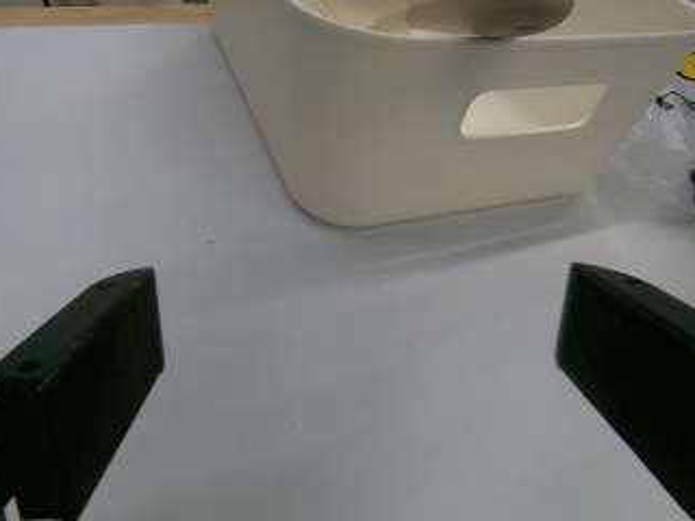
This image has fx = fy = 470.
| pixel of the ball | ball not found |
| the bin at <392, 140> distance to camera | 7 inches |
